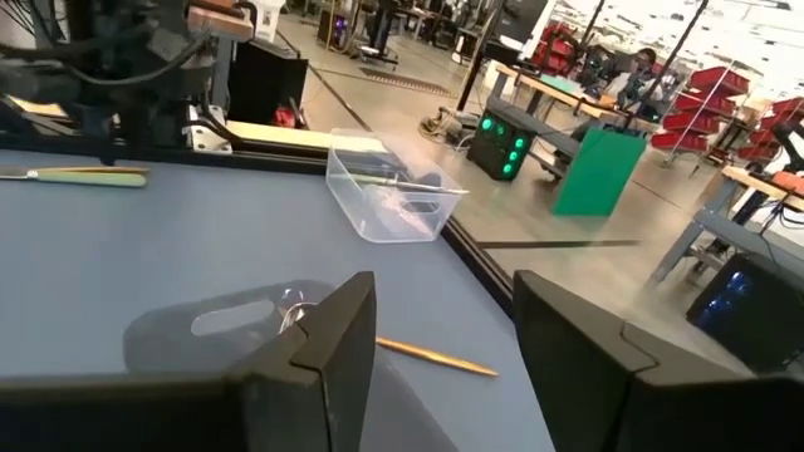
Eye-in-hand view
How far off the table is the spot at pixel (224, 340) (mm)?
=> about 49 millimeters
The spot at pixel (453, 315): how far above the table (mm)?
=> about 0 millimeters
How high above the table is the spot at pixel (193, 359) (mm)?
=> about 42 millimeters
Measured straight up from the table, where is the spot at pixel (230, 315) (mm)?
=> about 66 millimeters
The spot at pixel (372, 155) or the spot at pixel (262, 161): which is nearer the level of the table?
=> the spot at pixel (262, 161)
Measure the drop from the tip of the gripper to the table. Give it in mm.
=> about 215 millimeters
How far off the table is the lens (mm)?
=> about 279 millimeters
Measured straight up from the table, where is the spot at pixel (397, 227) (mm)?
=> about 21 millimeters
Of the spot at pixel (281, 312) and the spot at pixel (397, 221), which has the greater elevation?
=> the spot at pixel (281, 312)
